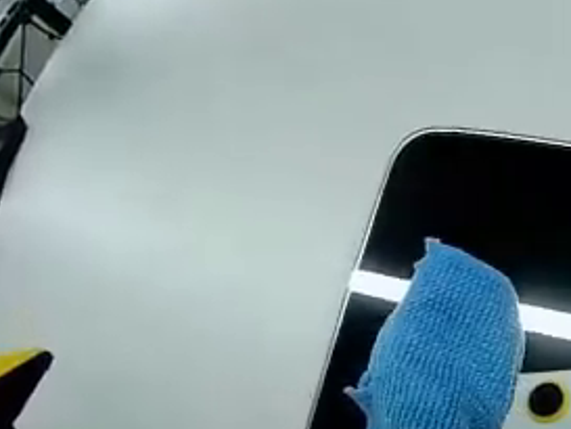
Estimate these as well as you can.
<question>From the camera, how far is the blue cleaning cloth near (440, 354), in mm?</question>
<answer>100 millimetres</answer>
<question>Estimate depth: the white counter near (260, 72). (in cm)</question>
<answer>24.9 centimetres</answer>
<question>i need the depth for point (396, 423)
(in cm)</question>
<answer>9.6 centimetres</answer>
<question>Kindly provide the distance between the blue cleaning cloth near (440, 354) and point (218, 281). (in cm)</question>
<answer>12.1 centimetres</answer>
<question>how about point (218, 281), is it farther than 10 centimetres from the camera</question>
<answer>yes</answer>
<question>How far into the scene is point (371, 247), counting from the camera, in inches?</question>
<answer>6.3 inches</answer>
